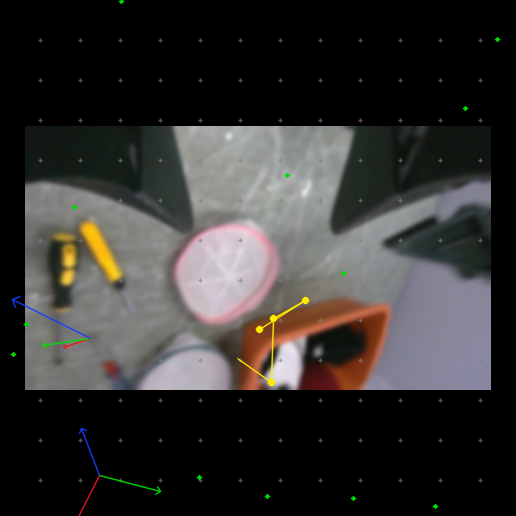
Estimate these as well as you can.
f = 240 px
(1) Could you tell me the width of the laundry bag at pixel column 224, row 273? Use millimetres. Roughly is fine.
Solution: 171 mm.
